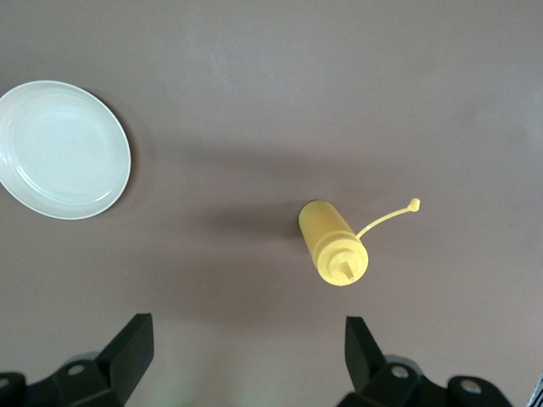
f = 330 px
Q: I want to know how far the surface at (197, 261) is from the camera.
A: approximately 55.5 cm
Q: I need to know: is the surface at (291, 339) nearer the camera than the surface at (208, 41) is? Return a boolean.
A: false
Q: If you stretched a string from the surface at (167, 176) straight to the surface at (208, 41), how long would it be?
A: approximately 20.6 cm
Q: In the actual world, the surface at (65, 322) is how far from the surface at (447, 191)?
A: approximately 69.8 cm
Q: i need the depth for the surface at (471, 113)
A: approximately 50.6 cm
